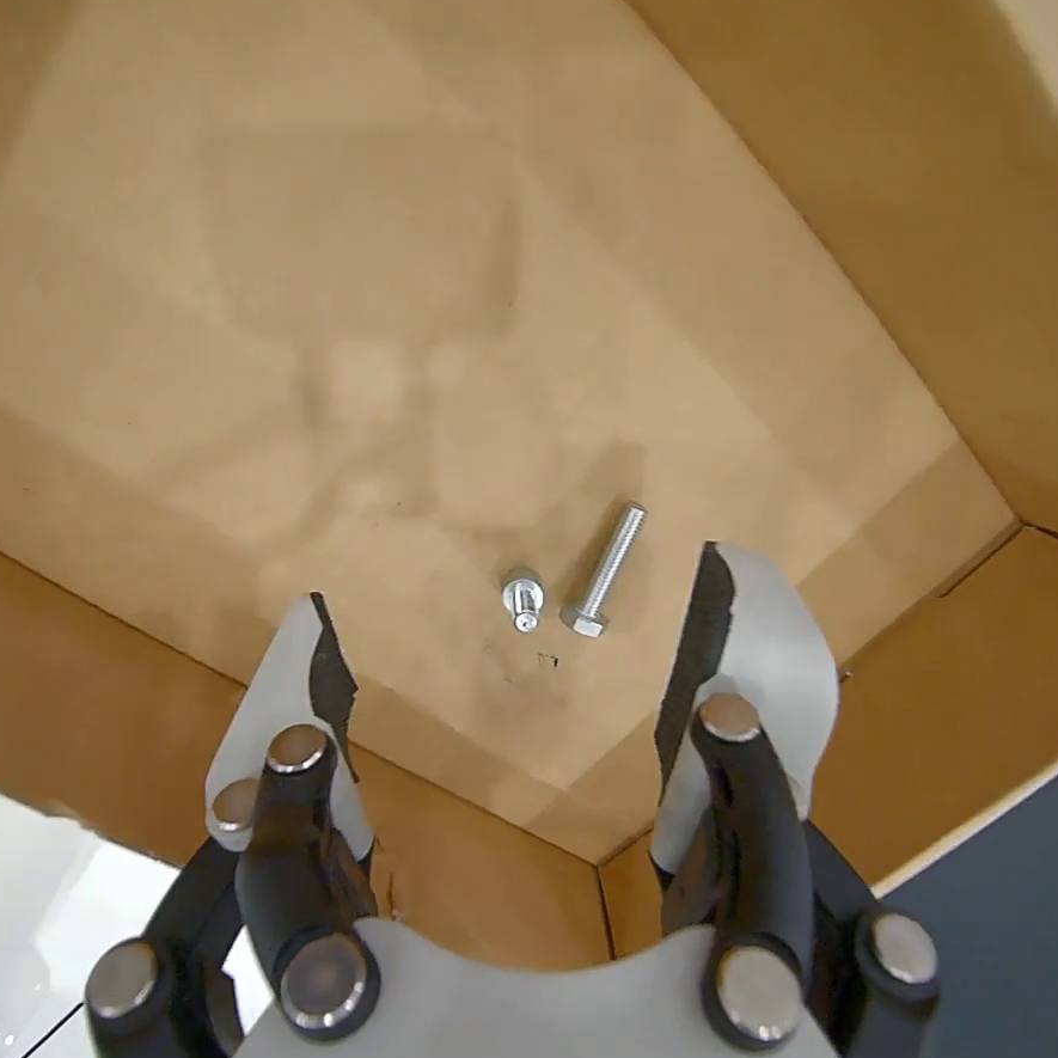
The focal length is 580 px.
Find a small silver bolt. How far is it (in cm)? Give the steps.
Location: (521, 587)
Opposite edges: (523, 569), (523, 633)
Apparent size = 633 - 569 = 64 px
Actual size ≈ 1.9 cm
Distance from the camera = focal length * actual size / apparent size = 580 * 1.9 / 64 = 17.2 cm
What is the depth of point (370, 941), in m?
0.062
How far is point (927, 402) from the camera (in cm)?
15.6
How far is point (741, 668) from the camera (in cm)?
9.2
